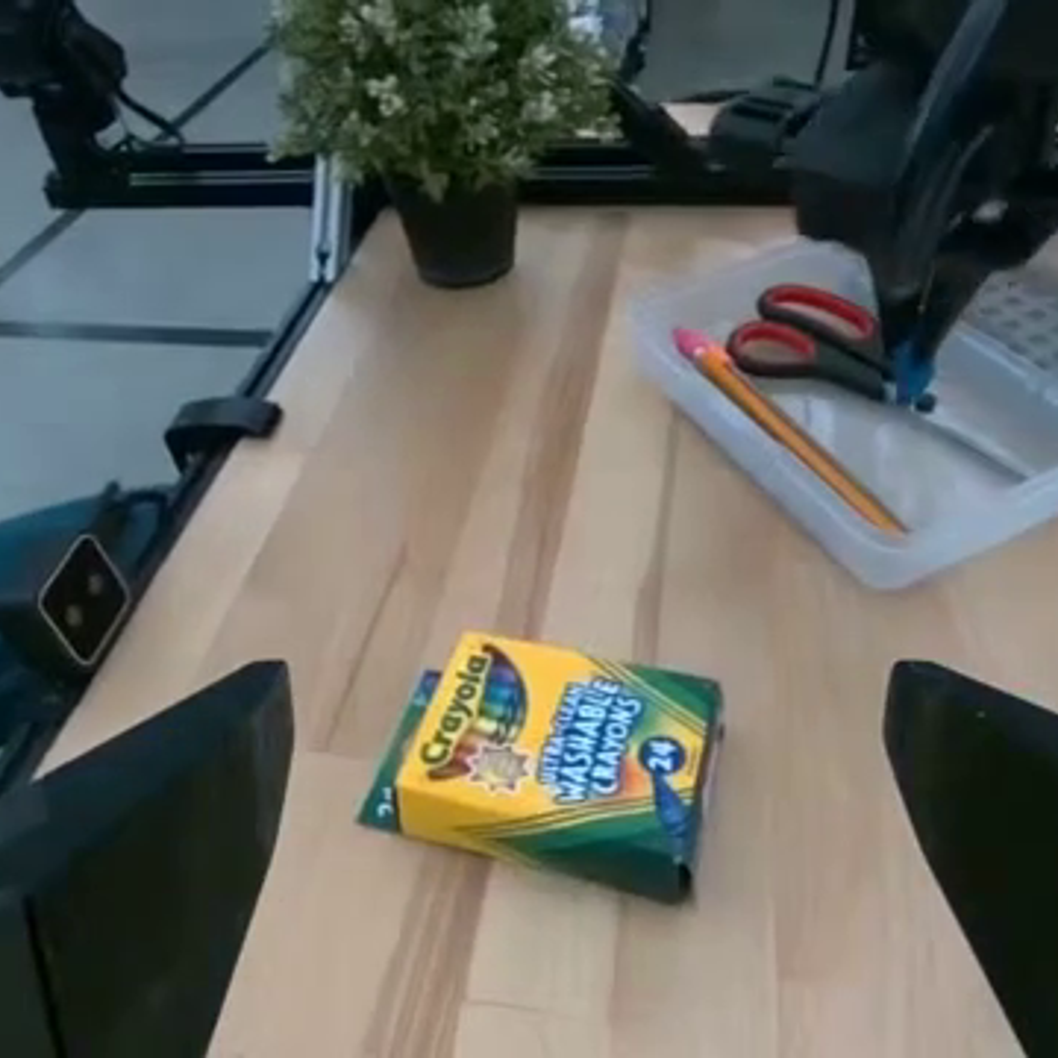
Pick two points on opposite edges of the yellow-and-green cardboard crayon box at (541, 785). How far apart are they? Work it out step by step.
True size: about 7.7 cm
Endpoints: (522, 862), (575, 651)
Size in pixels = sqrt((575 - 522)^2 + (862 - 651)^2) = 218 px
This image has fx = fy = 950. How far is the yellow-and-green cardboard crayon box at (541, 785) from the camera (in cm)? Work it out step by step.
Distance = focal length * true size / size in pixels = 950 * 7.7 / 218 = 33.6 cm
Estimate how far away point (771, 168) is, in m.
0.365
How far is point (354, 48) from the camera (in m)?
0.467
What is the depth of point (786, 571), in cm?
40.3
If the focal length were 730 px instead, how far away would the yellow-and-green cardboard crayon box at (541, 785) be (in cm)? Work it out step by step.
Distance = focal length * true size / size in pixels = 730 * 7.7 / 218 = 25.8 cm
